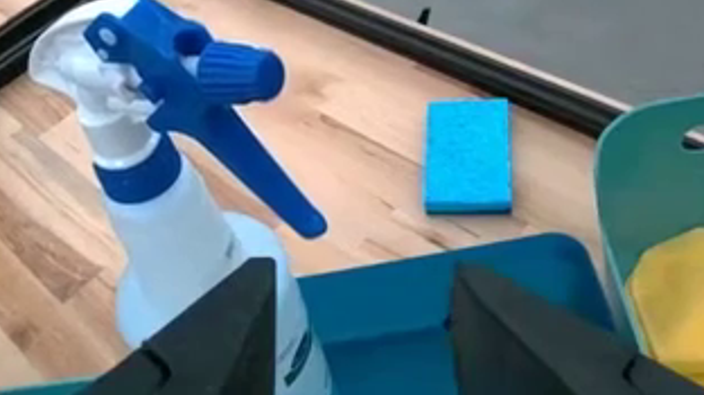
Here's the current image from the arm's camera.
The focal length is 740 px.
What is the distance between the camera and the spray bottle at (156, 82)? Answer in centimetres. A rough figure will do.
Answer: Around 22 cm.
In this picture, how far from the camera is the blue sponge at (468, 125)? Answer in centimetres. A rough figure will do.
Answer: Around 58 cm.
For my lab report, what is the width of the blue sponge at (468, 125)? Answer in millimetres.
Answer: Around 60 mm.
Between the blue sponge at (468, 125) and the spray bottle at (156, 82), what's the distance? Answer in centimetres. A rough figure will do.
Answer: Around 40 cm.
